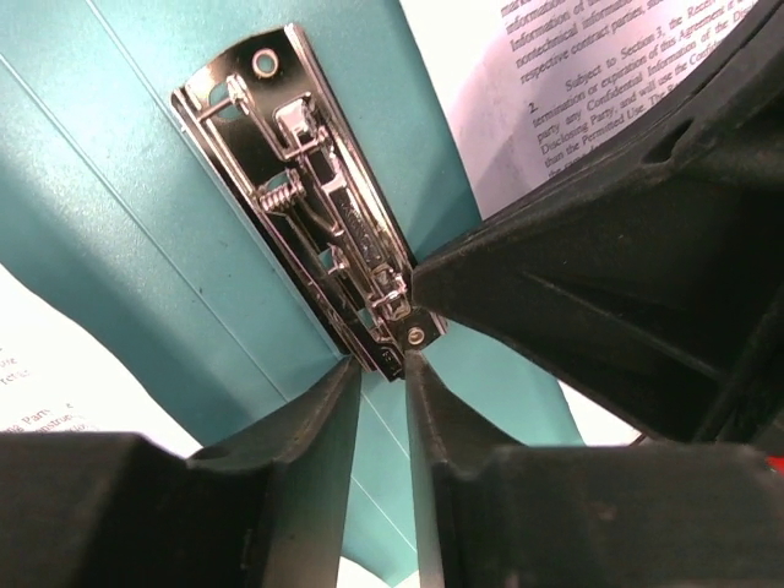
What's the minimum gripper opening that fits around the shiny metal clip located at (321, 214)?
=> Somewhere near 3.2 cm.
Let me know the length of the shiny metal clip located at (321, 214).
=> I make the shiny metal clip located at (321, 214) about 10.2 cm.
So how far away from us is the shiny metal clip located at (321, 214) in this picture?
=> The depth is 12.5 cm.
